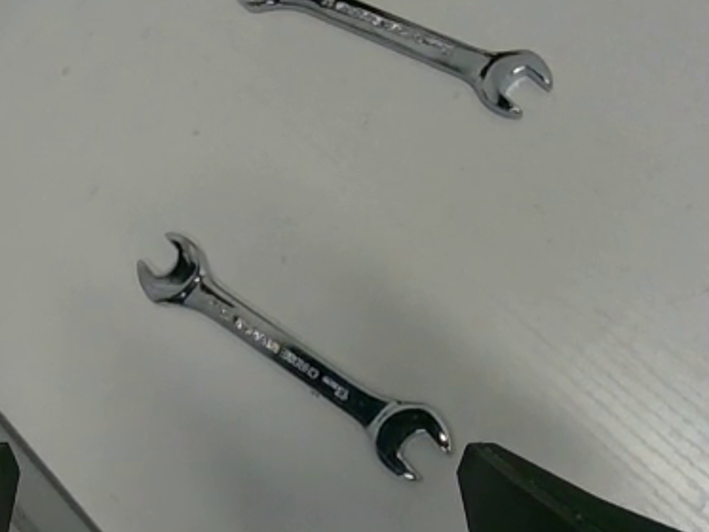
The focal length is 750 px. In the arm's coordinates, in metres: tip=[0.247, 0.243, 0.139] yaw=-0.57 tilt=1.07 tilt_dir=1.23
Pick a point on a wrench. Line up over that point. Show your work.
Wrench: pixel (390, 420)
Where the gripper would land: (393, 469)
Error right in the image ≈ 0.000 m
Error up in the image ≈ 0.018 m
Image right, in the arm's axes = (cos(yaw), sin(yaw)) = (cos(-0.57), sin(-0.57)) = (0.842, -0.540)
Image up, in the arm's axes = (-sin(yaw), cos(yaw)) = (0.540, 0.842)
Move = error right × image right + error up × image up = 0.000 × (0.842, -0.540) + 0.018 × (0.540, 0.842) = (0.010, 0.015) m
Target = tip + move = (0.247, 0.243) + (0.010, 0.015) = (0.257, 0.258) m
Length of the move = √(0.010² + 0.015²) = 0.018 m
Lined up before the move (within 0.02 m)? 0.018 < 0.02, so yes
